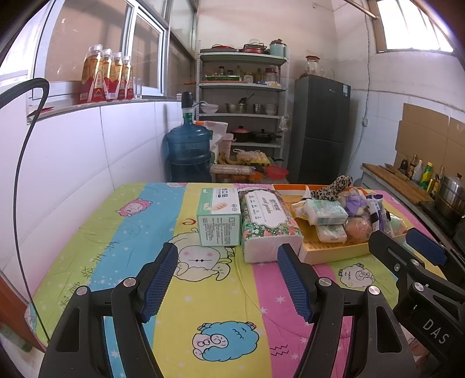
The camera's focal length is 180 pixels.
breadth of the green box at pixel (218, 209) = 0.065 m
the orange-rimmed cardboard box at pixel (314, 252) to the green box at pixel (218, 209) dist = 0.157 m
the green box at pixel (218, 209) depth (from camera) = 0.269 m
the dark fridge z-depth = 1.643 m
